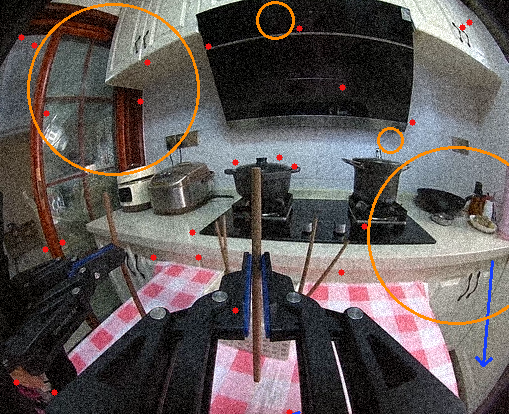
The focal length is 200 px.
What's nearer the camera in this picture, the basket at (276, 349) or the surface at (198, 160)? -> The basket at (276, 349) is nearer the lens.
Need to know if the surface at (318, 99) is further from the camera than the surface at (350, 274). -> Yes.
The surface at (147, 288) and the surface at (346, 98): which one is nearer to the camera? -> The surface at (147, 288), I think.
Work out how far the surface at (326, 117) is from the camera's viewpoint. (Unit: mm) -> Maybe 789 millimetres.
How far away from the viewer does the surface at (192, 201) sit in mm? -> Estimated at 885 millimetres.
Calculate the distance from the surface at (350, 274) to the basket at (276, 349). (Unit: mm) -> About 300 millimetres apart.
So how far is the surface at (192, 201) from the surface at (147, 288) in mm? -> They're about 477 millimetres apart.
